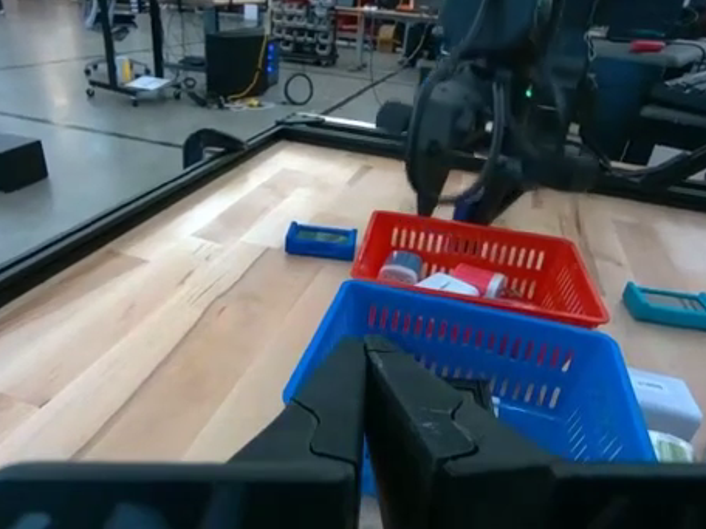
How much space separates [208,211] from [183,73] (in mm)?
4748

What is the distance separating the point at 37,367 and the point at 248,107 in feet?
14.211

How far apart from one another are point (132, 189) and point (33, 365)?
8.586ft

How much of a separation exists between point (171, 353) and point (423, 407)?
0.908 feet

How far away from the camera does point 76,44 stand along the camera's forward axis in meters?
5.365

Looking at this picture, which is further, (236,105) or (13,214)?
(236,105)

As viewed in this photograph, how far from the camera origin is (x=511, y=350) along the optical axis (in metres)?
0.297

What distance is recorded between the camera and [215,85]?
13.898 ft

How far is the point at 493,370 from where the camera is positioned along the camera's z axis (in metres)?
0.304

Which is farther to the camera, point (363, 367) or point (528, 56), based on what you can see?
point (528, 56)

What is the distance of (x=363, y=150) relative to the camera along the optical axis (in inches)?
28.95

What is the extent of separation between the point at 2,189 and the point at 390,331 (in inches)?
114.97

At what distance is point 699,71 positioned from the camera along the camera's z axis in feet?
3.309

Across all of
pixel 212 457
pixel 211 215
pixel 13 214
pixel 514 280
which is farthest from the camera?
pixel 13 214

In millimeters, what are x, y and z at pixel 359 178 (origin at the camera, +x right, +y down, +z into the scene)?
(8, -108, 635)

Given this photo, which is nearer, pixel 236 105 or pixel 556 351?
pixel 556 351

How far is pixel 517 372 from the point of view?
0.987ft

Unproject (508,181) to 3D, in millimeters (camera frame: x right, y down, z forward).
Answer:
(121, -65, 401)

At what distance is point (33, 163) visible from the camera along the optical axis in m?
2.654

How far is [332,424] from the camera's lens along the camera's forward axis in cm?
6.6

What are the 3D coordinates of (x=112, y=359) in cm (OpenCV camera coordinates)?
(-15.1, 6.0, 30.3)

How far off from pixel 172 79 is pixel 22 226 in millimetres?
2769

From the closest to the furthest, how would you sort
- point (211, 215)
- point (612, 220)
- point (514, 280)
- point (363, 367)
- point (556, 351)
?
point (363, 367)
point (556, 351)
point (514, 280)
point (211, 215)
point (612, 220)
